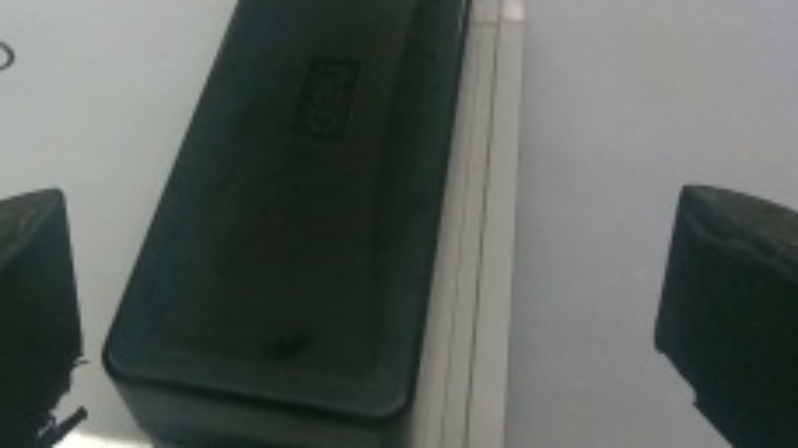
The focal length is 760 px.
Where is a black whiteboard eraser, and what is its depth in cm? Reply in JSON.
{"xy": [267, 334], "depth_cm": 12.0}
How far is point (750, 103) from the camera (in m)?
0.189
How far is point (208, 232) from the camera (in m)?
0.130
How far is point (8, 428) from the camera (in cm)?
8.1
